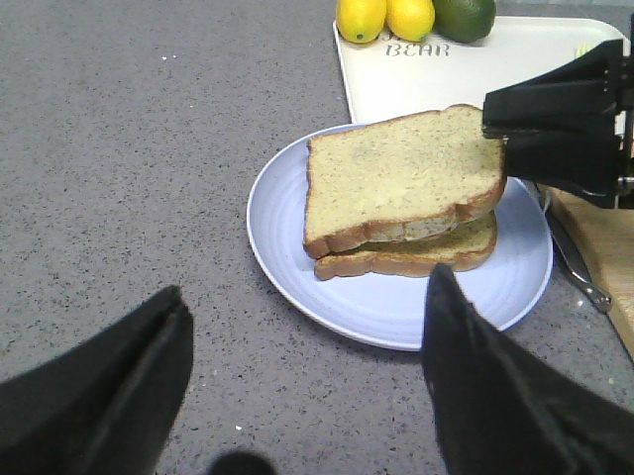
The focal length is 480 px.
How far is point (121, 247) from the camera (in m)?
0.37
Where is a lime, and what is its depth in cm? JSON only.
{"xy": [463, 16], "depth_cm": 57.8}
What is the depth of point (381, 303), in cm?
34.2
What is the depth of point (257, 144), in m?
0.46
